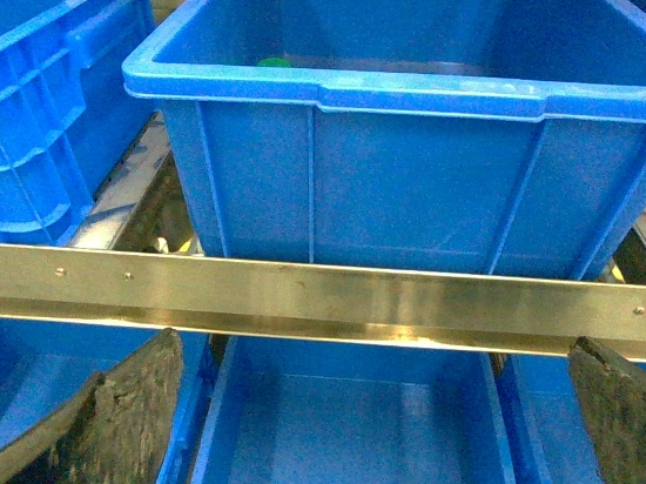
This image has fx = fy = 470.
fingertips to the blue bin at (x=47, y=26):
38 centimeters
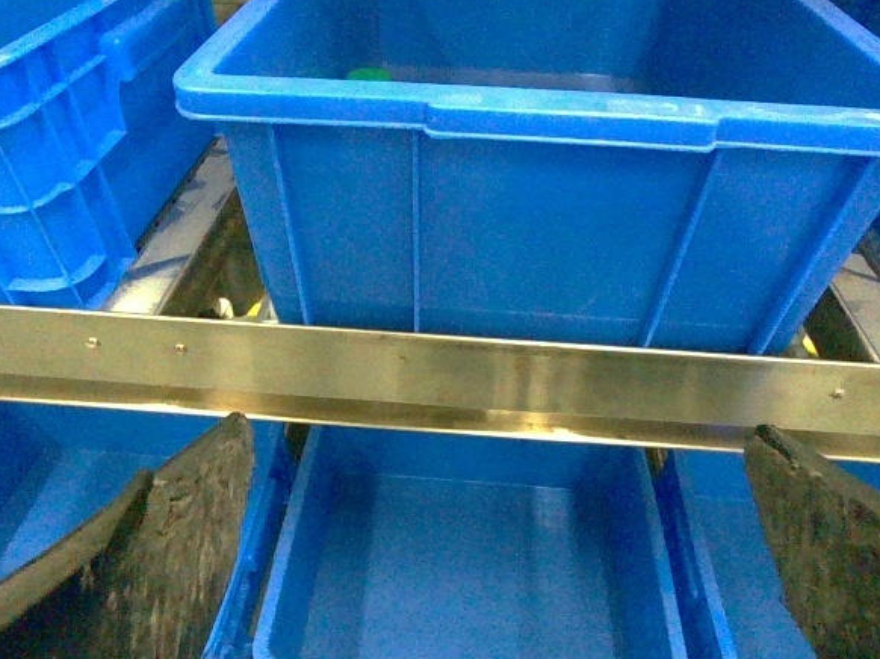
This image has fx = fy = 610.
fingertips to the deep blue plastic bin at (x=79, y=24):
37 centimeters
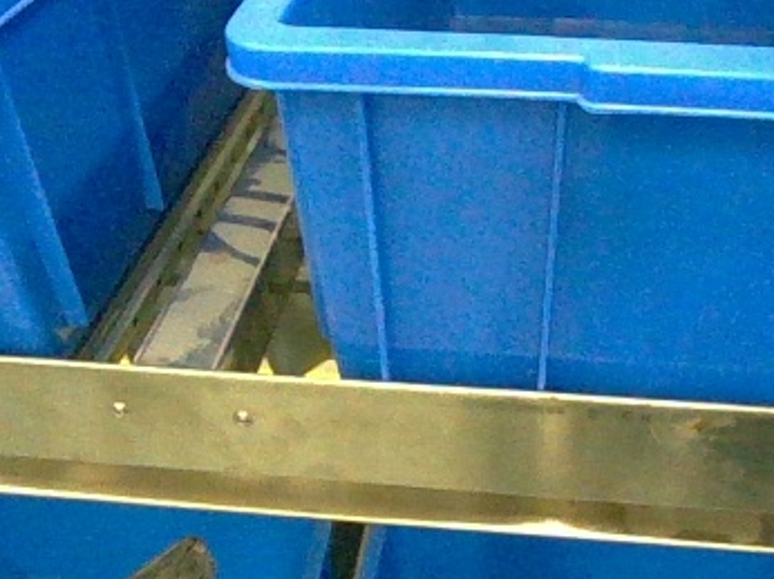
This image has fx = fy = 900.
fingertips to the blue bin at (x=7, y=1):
33 centimeters
